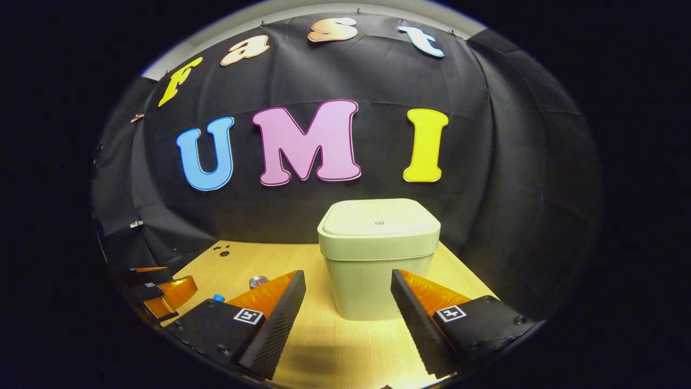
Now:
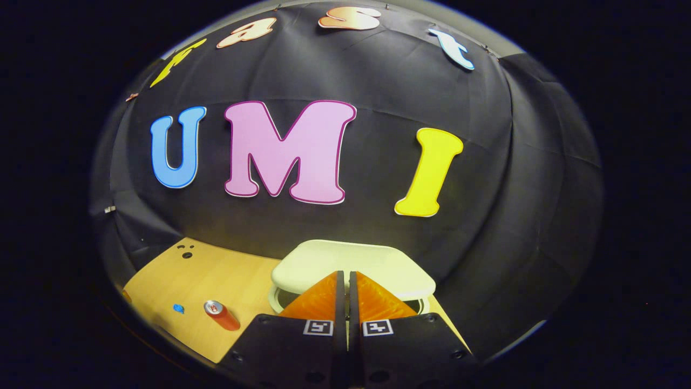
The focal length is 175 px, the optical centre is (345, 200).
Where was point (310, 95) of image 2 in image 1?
[320, 98]
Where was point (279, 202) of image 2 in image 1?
[308, 185]
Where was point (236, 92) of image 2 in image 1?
[257, 102]
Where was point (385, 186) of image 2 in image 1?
[391, 159]
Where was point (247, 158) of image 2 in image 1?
[278, 152]
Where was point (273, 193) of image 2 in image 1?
[303, 177]
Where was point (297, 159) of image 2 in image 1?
[319, 147]
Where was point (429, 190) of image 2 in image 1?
[429, 158]
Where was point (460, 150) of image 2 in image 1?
[446, 122]
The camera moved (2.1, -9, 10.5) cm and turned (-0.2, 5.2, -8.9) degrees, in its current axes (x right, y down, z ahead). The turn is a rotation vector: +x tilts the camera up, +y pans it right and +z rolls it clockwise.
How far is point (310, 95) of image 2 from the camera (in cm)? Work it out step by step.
Same point in image 1: (320, 98)
Lens distortion: too large to triangulate
Depth by eye ≈ 34.5 cm
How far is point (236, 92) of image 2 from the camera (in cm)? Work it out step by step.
Same point in image 1: (257, 102)
Lens distortion: too large to triangulate
Depth by eye ≈ 31.0 cm
